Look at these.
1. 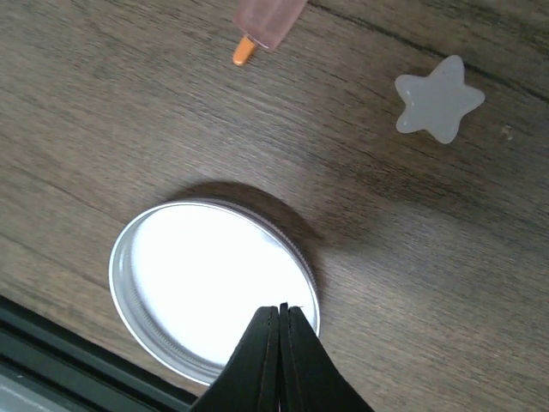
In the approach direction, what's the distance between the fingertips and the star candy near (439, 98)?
approximately 19 millimeters

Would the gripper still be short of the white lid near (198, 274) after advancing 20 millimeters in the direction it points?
yes

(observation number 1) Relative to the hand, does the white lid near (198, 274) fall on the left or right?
left

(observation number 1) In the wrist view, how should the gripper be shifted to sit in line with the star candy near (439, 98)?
42 millimeters to the right, 60 millimeters up

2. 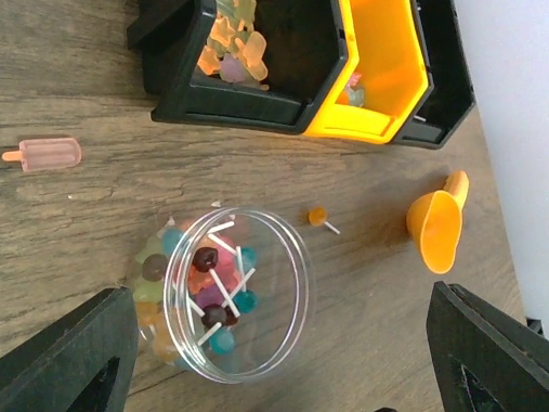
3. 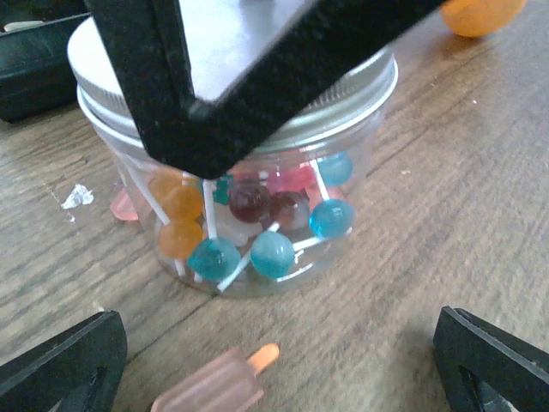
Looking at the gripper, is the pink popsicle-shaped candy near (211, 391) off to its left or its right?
left

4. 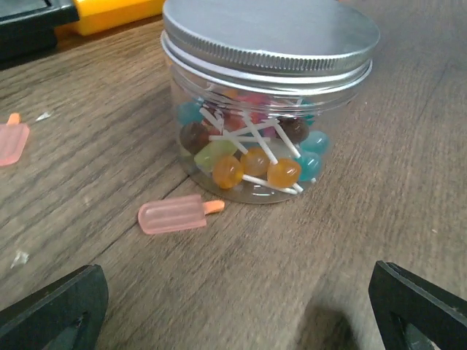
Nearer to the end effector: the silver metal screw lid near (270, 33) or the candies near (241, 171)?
the candies

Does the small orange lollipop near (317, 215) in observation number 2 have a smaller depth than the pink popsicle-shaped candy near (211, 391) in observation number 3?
no

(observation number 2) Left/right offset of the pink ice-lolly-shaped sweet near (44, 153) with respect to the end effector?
117 millimeters to the left

